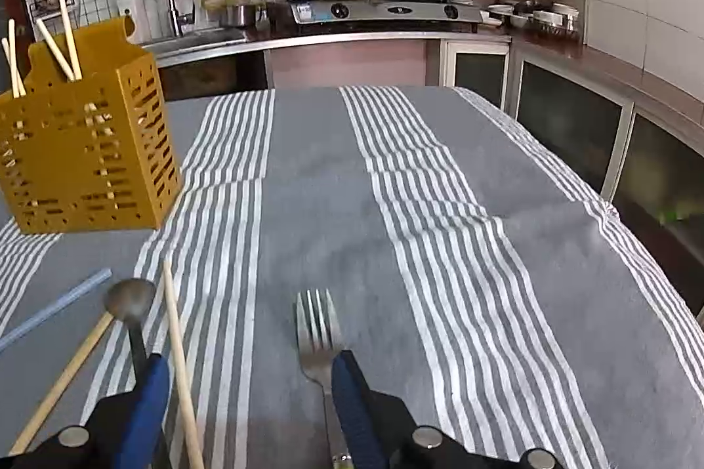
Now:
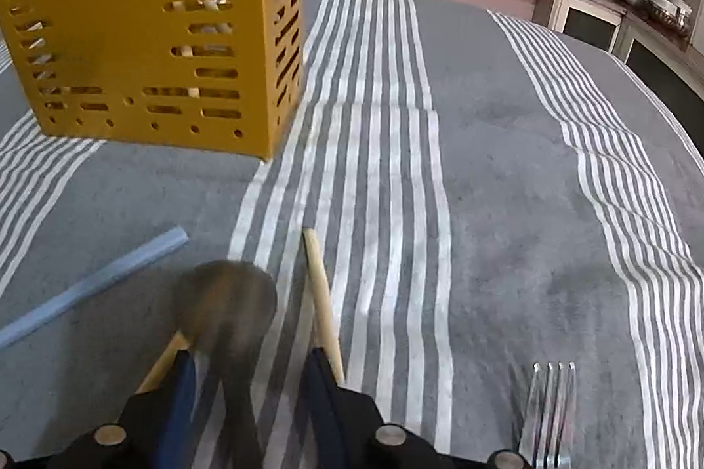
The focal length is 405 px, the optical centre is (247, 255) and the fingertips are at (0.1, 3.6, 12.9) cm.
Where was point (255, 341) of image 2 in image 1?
[144, 312]
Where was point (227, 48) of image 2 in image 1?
[122, 166]
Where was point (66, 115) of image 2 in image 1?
[37, 219]
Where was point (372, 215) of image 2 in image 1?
[213, 245]
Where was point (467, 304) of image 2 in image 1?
[267, 277]
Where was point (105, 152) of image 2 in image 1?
[63, 239]
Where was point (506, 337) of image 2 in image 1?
[292, 289]
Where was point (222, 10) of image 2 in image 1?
[119, 146]
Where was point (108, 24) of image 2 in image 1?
[57, 160]
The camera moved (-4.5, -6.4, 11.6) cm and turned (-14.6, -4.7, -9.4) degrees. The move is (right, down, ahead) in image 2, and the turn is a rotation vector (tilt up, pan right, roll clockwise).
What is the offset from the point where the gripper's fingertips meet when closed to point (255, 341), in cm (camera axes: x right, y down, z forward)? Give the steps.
Same point in image 1: (144, 312)
Lens distortion: small
Without the rotation = (144, 312) rotated by (14.6, 4.7, 9.4) degrees = (179, 194)
Shift in y = 194 − 341 = -147 px
Pixels from centre = 194 − 255 = -61 px
Depth = (focal length × move down − pixels from centre × move ahead) ÷ shift = (405 × (-6.4) − (-61) × 11.6) ÷ (-147) = (-2592 − (-707.6)) ÷ (-147) = -1884.4 ÷ (-147) = 12.8 cm
Right of the camera = (x − centre x) × depth ÷ focal length = (255 − 247) × 12.8 ÷ 405 = 0.3 cm
Down from the camera = (y − centre y) × depth ÷ focal length = (341 − 255) × 12.8 ÷ 405 = 2.7 cm
Offset = (right, down, depth) − fingertips = (0.3, 2.7, 12.8) − (0.1, 3.6, 12.9) = (0.2, -0.9, -0.1) cm
Between the fingers? yes
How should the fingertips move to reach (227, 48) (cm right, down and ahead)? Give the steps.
Same point in image 1: (122, 166)
Lens distortion: too large to triangulate
Depth by eye ≈ 14.8 cm
Right of the camera ≈ -0.8 cm
Down from the camera ≈ -8.4 cm
Offset = (right, down, depth) − fingertips = (-0.8, -8.4, 14.8) − (0.1, 3.6, 12.9) = (-0.9, -12.0, 1.9) cm
Between the fingers? no
